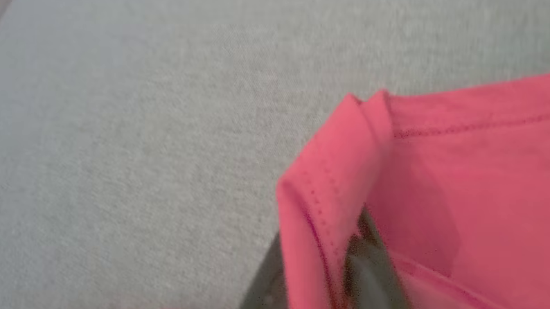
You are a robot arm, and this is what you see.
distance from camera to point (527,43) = 12.2 centimeters
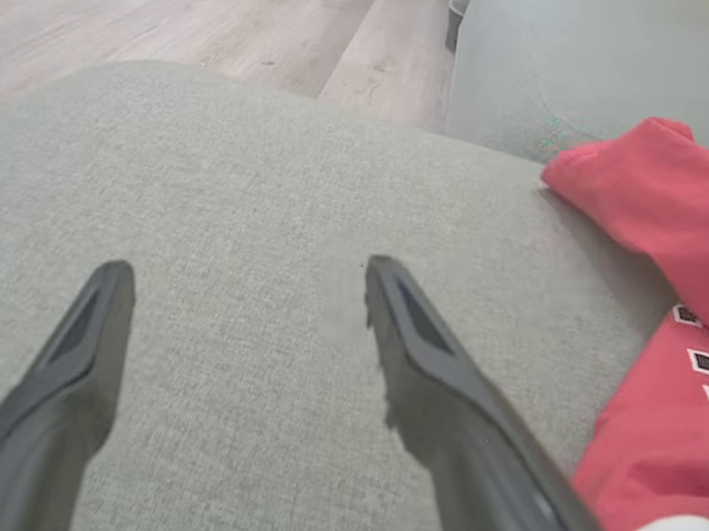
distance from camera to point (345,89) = 139.0 centimeters
